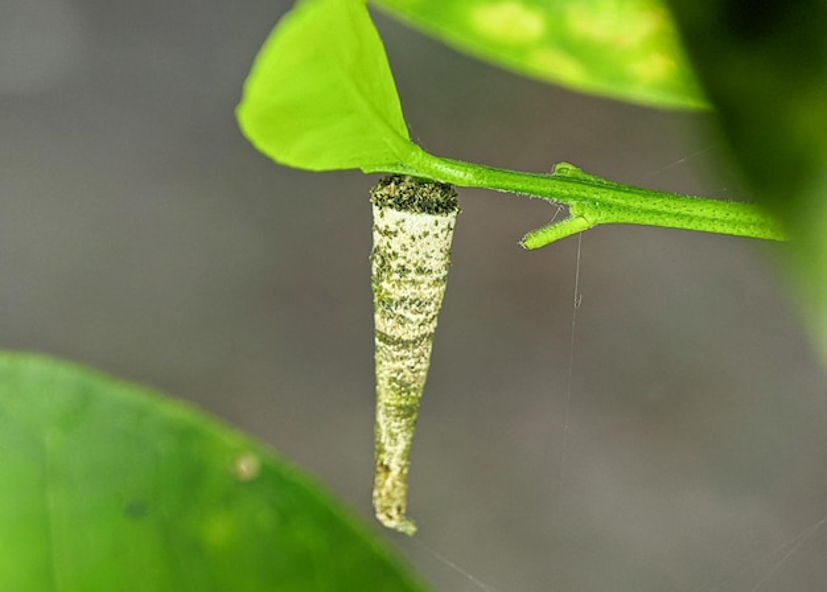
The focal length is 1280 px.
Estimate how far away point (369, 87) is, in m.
0.047
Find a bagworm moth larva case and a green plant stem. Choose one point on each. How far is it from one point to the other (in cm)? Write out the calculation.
Bagworm moth larva case: pixel (406, 321), depth ≈ 6.3 cm
Green plant stem: pixel (597, 202), depth ≈ 4.9 cm
Difference across the image ≈ 0.9 cm
Depth difference = 6.3 - 4.9 = 1.4 cm
Distance = √(difference across the image² + depth difference²) = √(0.9² + 1.4²) = 1.7 cm
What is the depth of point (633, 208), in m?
0.049
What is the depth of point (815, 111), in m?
0.038
